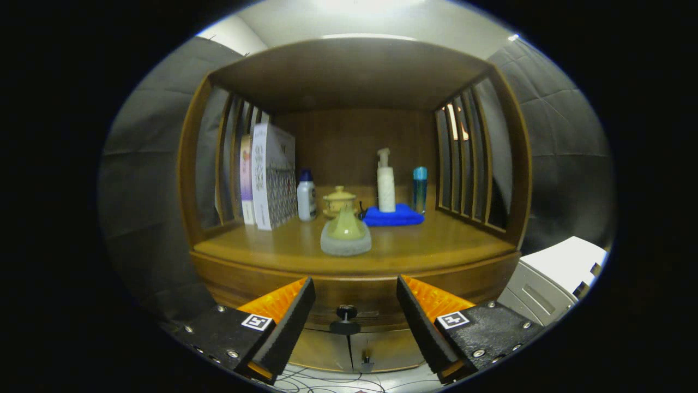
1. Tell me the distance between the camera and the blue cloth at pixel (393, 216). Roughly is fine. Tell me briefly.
Maybe 37 centimetres.
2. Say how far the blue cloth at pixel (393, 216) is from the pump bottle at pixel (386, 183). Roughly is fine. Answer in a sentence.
That's roughly 11 centimetres.
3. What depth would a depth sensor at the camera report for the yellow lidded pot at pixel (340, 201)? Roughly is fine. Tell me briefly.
Around 40 centimetres.
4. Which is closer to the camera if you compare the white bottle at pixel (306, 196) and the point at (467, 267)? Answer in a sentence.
The point at (467, 267) is closer.
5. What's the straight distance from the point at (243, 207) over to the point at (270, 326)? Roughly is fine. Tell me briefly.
Estimated: 38 centimetres.
